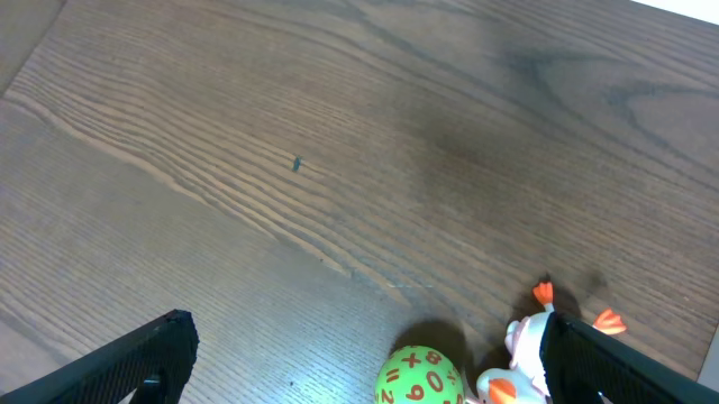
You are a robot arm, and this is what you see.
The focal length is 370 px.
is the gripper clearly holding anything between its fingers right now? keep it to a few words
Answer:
no, nothing between them
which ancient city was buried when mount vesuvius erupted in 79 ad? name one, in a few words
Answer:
pompeii
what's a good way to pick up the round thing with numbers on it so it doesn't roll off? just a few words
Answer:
grip it gently around its middle
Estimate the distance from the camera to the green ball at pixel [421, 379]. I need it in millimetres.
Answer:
251 millimeters
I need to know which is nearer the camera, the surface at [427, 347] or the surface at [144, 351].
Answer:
the surface at [144, 351]
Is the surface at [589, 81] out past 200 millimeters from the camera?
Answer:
yep
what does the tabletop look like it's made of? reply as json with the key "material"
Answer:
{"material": "wood"}
